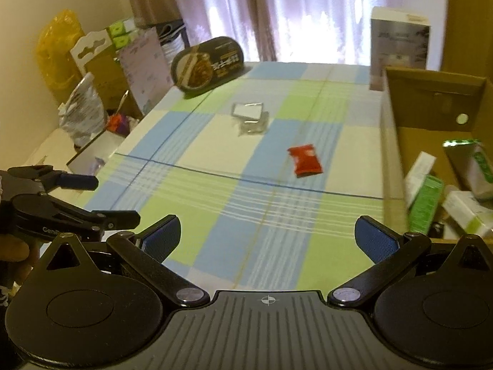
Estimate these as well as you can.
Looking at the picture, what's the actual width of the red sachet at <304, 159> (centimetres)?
roughly 4.2 centimetres

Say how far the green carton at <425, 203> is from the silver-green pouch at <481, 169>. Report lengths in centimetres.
Just about 11.8 centimetres.

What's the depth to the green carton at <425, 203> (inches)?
Somewhere near 11.4 inches.

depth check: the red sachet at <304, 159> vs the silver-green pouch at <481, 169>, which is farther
The red sachet is the more distant one.

